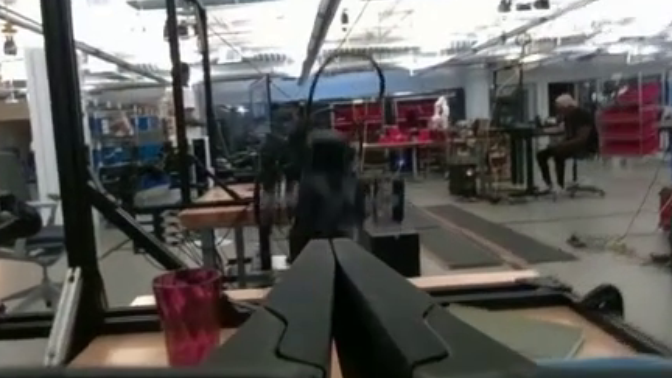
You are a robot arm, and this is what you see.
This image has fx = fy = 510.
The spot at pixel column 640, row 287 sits 10.8 feet from the camera.
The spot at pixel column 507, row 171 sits 17.9 feet from the camera.
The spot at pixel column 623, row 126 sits 17.0 feet from the camera.
